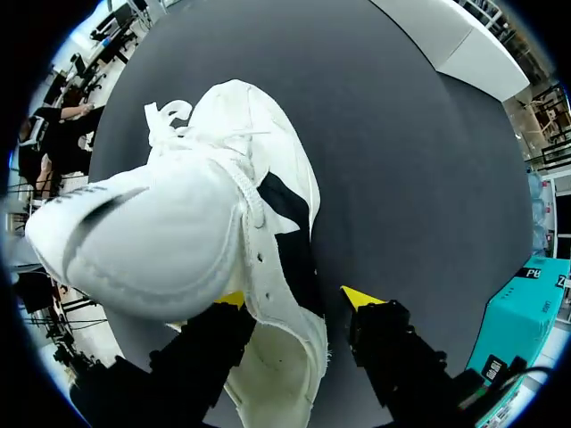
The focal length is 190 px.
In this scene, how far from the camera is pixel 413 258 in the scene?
17.3 cm

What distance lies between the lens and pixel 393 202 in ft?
0.574

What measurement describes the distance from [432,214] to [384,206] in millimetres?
67

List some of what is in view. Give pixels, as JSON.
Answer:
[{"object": "sneaker", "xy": [178, 223]}]

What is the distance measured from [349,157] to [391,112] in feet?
0.293

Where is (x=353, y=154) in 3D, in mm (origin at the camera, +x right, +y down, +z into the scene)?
(56, -66, 177)

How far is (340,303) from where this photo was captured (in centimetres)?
17.2

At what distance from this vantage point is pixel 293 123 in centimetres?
17.8

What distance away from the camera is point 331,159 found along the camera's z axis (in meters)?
0.177

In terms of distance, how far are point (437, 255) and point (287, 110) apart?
237 mm

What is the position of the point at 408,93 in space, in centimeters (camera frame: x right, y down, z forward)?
(14.9, -17.2, 18.0)

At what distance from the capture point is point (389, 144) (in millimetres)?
177

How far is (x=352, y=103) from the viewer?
0.179m

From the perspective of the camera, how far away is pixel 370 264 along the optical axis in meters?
0.173

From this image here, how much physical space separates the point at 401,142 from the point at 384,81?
9.7 cm
